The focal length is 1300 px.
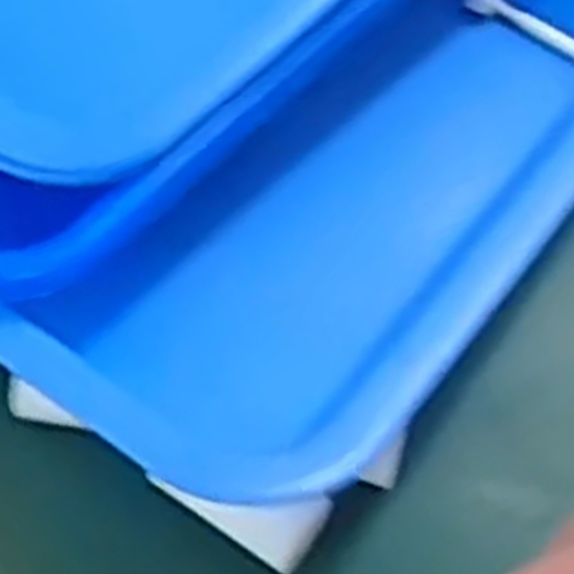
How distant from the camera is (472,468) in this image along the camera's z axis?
1.107ft

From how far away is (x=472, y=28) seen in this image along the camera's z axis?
0.404 meters

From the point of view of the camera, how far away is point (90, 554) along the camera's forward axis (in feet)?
1.097

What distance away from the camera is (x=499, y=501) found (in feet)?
1.102

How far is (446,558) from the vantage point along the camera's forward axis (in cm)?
33.3

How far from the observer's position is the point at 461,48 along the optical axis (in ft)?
1.313

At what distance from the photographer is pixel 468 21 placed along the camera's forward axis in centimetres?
40.4

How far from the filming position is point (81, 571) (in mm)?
333

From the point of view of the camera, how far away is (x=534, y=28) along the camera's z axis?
402 millimetres
